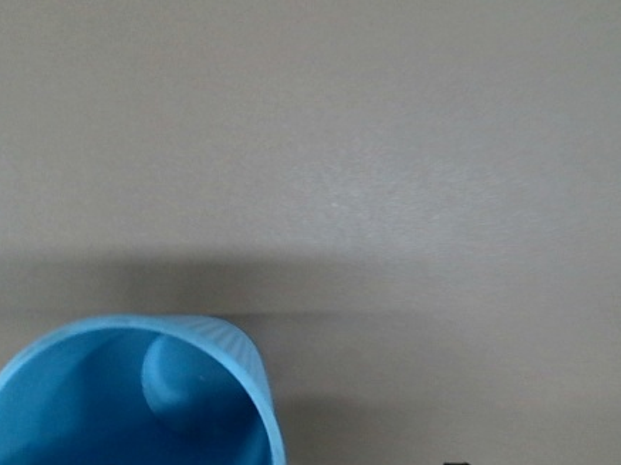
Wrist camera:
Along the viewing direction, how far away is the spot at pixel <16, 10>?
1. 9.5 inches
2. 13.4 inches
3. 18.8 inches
1. 9.5 inches
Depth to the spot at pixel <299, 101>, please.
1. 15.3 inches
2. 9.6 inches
2. 9.6 inches
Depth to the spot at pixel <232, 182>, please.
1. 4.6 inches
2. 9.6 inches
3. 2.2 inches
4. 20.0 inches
2. 9.6 inches
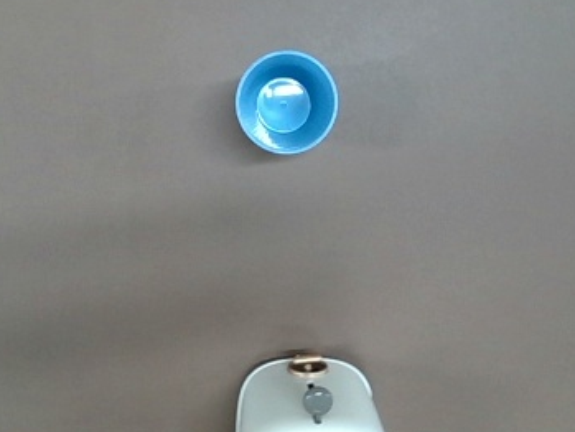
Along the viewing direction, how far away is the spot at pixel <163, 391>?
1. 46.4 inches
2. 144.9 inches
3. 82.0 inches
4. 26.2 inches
4. 26.2 inches
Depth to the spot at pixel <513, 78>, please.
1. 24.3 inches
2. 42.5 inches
1. 24.3 inches
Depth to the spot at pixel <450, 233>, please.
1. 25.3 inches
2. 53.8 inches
1. 25.3 inches
